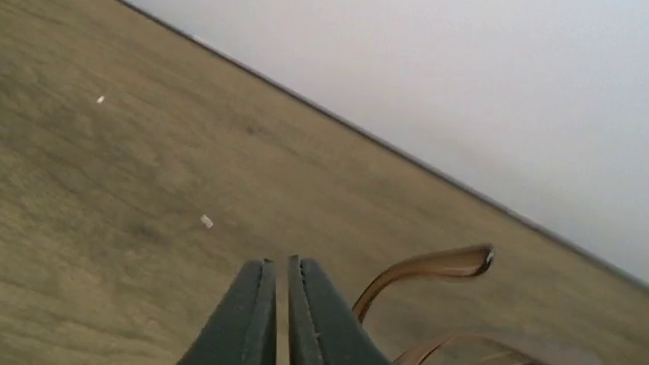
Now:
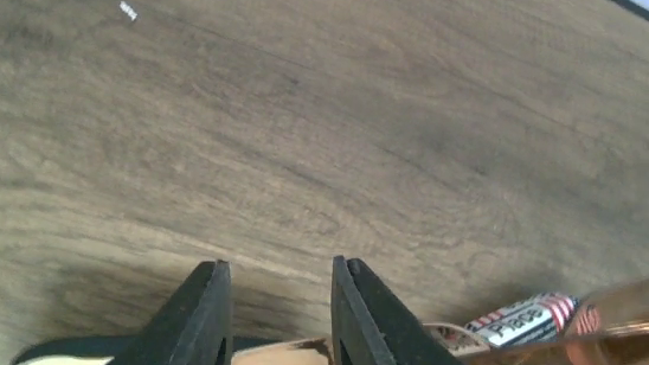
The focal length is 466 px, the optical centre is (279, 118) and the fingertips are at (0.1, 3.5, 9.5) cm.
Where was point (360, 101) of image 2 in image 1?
[360, 295]
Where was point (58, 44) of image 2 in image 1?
[163, 240]
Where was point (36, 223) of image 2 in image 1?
out of view
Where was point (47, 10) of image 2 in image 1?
[158, 217]
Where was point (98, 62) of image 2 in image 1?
[188, 254]
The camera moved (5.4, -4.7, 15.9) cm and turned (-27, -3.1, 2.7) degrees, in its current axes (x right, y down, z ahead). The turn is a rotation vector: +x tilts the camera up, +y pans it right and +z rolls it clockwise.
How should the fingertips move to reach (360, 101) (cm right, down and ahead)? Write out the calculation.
In image 1: (360, 295)
Lens distortion: small
With the camera's turn undone = (360, 295) rotated by (27, 3.1, -2.7) degrees = (384, 64)
Disparity in y = 64 - 101 = -37 px
Pixels from centre = 64 - 118 = -54 px
Depth = (focal length · move down - pixels from centre · move ahead) / disparity = (466 · (-4.7) - (-54) · 15.9) / (-37) = (-2190.2 - (-858.6)) / (-37) = -1331.6 / (-37) = 36.0 cm
Right of the camera = (x - centre x) · depth / focal length = (360 - 279) · 36.0 / 466 = 6.3 cm
Down from the camera = (y - centre y) · depth / focal length = (101 - 118) · 36.0 / 466 = -1.3 cm
From the fingertips = (right, down, depth) - fingertips = (6.3, -1.3, 36.0) - (0.1, 3.5, 9.5) = (6.2, -4.8, 26.5) cm
Would closing now pinch that exact spot? no
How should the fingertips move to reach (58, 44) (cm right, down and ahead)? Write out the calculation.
In image 1: (163, 240)
Lens distortion: small
With the camera's turn undone = (163, 240) rotated by (27, 3.1, -2.7) degrees = (192, 21)
Disparity in x = 192 - 58 = 134 px
Pixels from centre = 192 - 279 = -87 px
Depth = (focal length · move right - pixels from centre · move ahead) / disparity = (466 · 5.4 - (-87) · 15.9) / 134 = (2516.4 - (-1383.3)) / 134 = 3899.7 / 134 = 29.1 cm
Right of the camera = (x - centre x) · depth / focal length = (58 - 279) · 29.1 / 466 = -13.8 cm
Down from the camera = (y - centre y) · depth / focal length = (44 - 118) · 29.1 / 466 = -4.6 cm
From the fingertips = (right, down, depth) - fingertips = (-13.8, -4.6, 29.1) - (0.1, 3.5, 9.5) = (-13.9, -8.1, 19.6) cm
Would closing now pinch that exact spot? no
